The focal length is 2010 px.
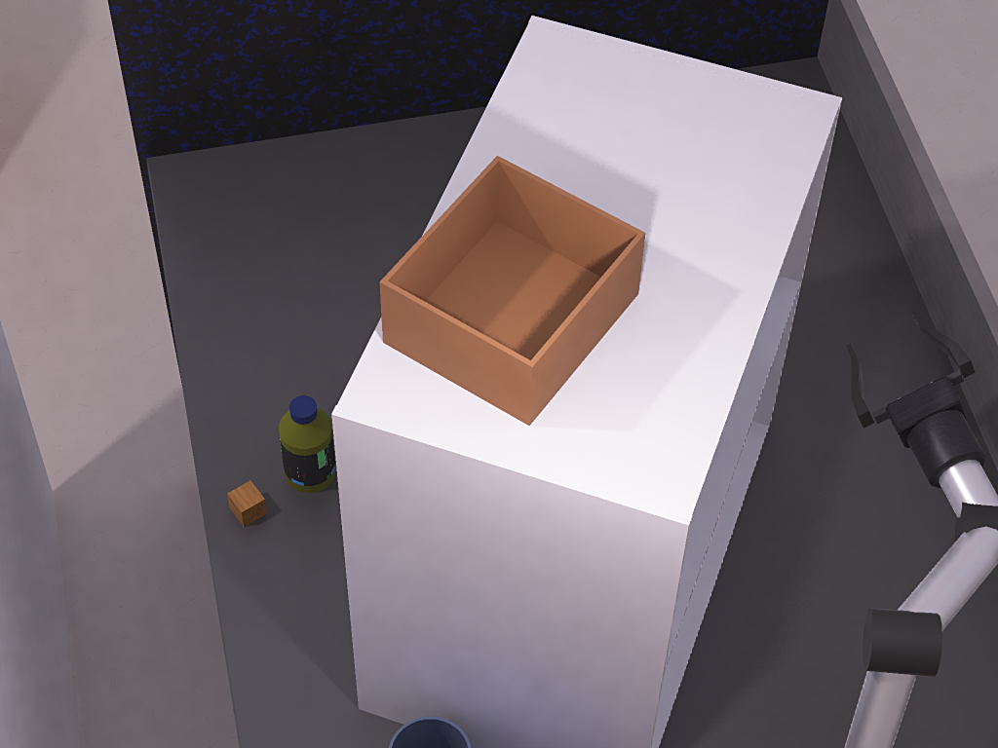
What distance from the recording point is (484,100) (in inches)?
104.59

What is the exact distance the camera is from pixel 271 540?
2269 millimetres

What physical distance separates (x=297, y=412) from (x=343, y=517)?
39.9 cm

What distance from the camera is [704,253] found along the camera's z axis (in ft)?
5.941

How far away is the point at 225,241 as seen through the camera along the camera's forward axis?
252.4cm

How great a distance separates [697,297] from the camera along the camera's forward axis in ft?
5.844

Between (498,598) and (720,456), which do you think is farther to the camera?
(720,456)

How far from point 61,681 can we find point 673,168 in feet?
4.551

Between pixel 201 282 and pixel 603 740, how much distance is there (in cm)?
82.6

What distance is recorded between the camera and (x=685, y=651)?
2.184 meters

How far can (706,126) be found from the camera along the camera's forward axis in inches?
74.89

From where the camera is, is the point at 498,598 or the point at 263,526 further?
the point at 263,526

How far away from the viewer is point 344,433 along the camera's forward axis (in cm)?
171.8

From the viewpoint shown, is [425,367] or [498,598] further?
[498,598]

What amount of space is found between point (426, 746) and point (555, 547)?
453mm

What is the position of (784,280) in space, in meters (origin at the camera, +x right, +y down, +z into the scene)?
(0.303, -0.100, 2.141)

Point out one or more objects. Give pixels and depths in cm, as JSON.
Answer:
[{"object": "bin", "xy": [512, 288], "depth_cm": 178.0}, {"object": "cube", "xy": [247, 504], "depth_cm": 226.1}]

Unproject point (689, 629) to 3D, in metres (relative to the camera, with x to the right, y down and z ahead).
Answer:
(0.208, 0.280, 2.199)
